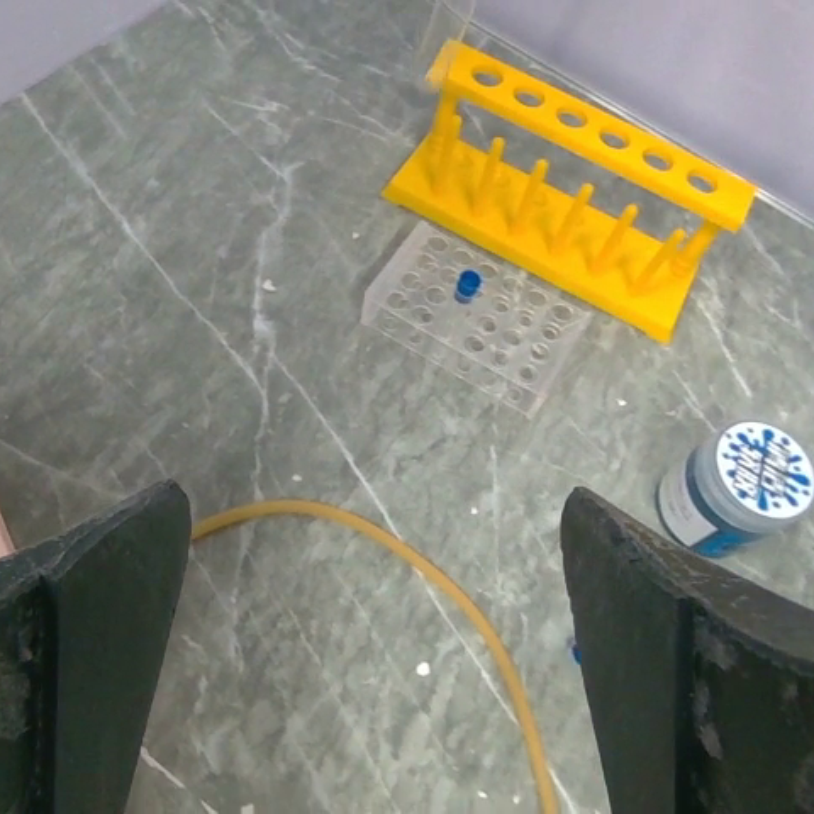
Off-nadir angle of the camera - 29°
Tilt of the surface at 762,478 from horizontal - 1°
